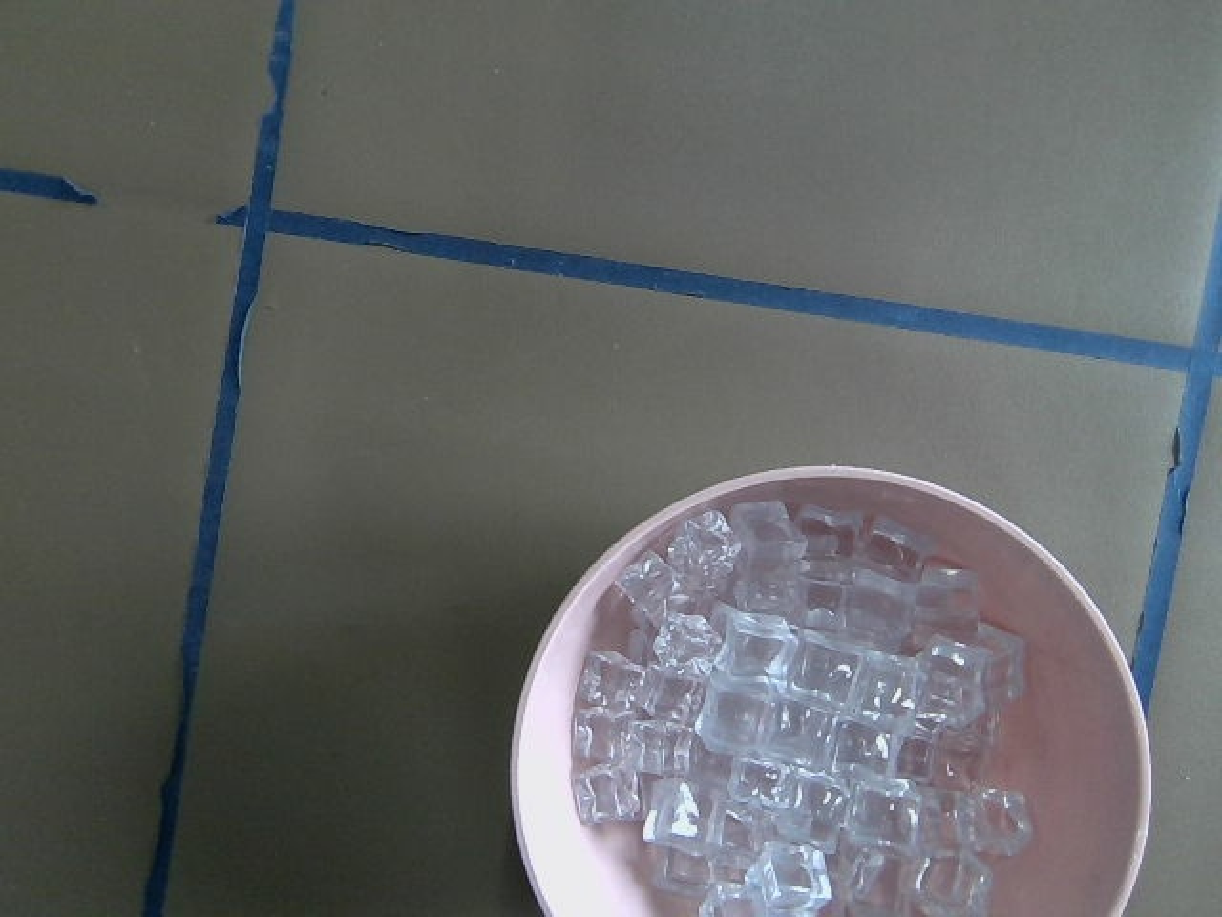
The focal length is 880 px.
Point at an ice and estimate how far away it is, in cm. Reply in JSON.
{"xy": [604, 791], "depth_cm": 33.4}
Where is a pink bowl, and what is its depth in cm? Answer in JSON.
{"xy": [1075, 746], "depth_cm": 30.3}
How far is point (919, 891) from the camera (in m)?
0.326
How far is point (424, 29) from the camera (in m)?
0.378
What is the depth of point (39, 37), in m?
0.390
